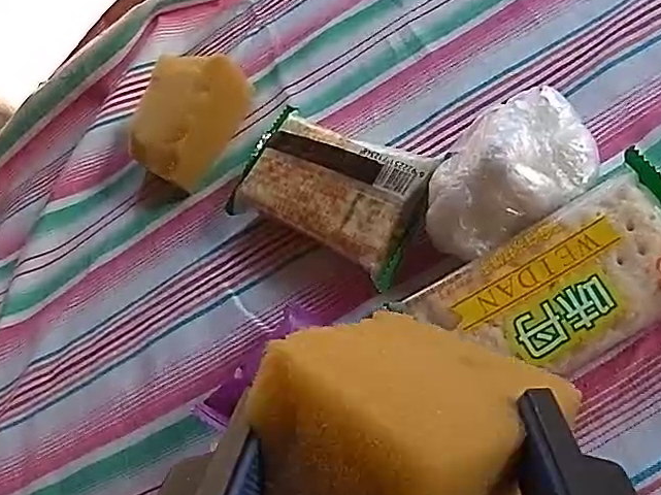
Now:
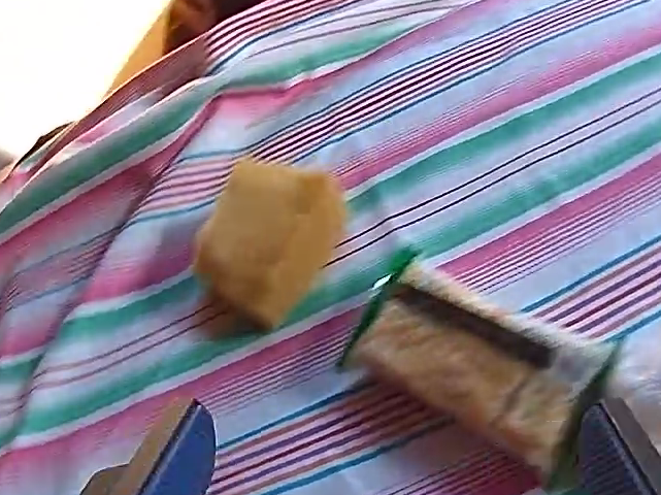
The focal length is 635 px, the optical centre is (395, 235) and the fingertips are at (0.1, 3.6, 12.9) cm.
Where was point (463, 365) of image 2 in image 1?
[311, 189]
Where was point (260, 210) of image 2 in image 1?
[172, 95]
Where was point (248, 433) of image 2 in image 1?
[165, 281]
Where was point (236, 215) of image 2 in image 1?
[155, 102]
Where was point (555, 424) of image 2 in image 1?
[381, 230]
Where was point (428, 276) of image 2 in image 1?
[298, 124]
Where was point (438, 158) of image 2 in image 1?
[331, 32]
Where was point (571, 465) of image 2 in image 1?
[393, 267]
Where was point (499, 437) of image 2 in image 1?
[340, 248]
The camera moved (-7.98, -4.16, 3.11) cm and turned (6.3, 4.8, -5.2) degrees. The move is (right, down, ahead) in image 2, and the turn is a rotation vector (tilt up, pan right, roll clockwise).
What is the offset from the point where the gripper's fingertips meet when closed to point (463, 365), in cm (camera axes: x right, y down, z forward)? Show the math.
Same point in image 1: (311, 189)
Lens distortion: small
Without the rotation = (311, 189) rotated by (-6.3, -4.8, 5.2) degrees = (258, 249)
Disparity in x = 258 − 463 = -205 px
Pixels from centre = 258 − 395 = -137 px
Depth = (focal length × move right − pixels from centre × move ahead) / disparity = (635 × (-7.98) − (-137) × 3.11) / (-205) = (-5067.3 − (-426.07)) / (-205) = -4641.23 / (-205) = 22.6 cm
Right of the camera = (x − centre x) × depth / focal length = (463 − 395) × 22.6 / 635 = 2.4 cm
Down from the camera = (y − centre y) × depth / focal length = (365 − 235) × 22.6 / 635 = 4.6 cm
Offset = (right, down, depth) − fingertips = (2.4, 4.6, 22.6) − (0.1, 3.6, 12.9) = (2.3, 1.0, 9.7) cm
Between the fingers? no
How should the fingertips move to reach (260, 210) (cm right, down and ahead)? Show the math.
Same point in image 1: (172, 95)
Lens distortion: too large to triangulate
Depth ≈ 29.4 cm
Right of the camera = (x − centre x) × depth / focal length = (260 − 395) × 29.4 / 635 = -6.3 cm
Down from the camera = (y − centre y) × depth / focal length = (210 − 235) × 29.4 / 635 = -1.2 cm
Offset = (right, down, depth) − fingertips = (-6.3, -1.2, 29.4) − (0.1, 3.6, 12.9) = (-6.4, -4.8, 16.5) cm
Between the fingers? no
